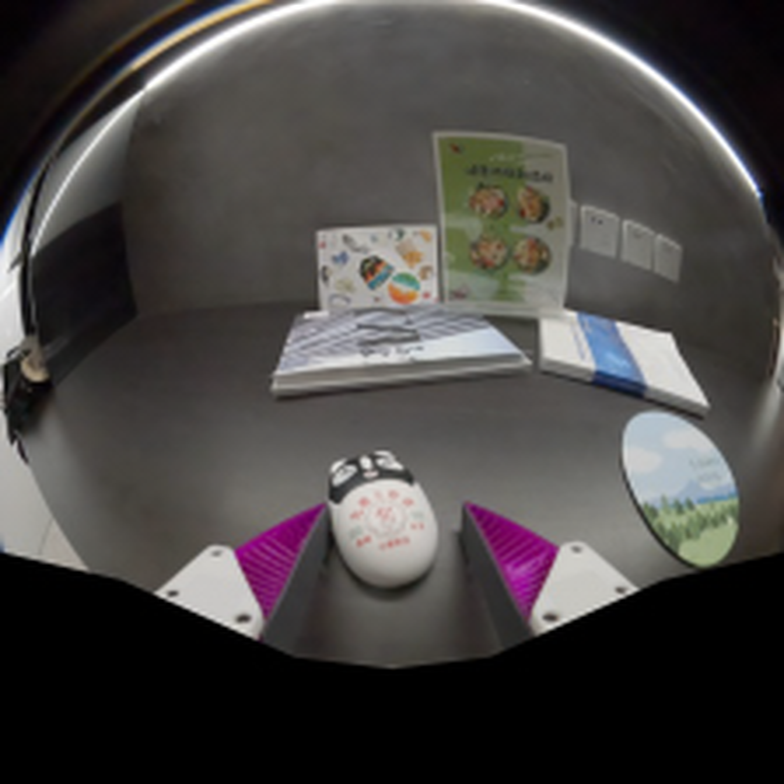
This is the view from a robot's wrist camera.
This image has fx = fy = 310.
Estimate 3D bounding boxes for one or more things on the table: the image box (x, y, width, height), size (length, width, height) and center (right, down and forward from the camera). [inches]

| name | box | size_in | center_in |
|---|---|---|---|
| white computer mouse | [329, 452, 109, 136] | [3.0, 2.0, 2.2] | [-0.3, 3.1, 6.4] |

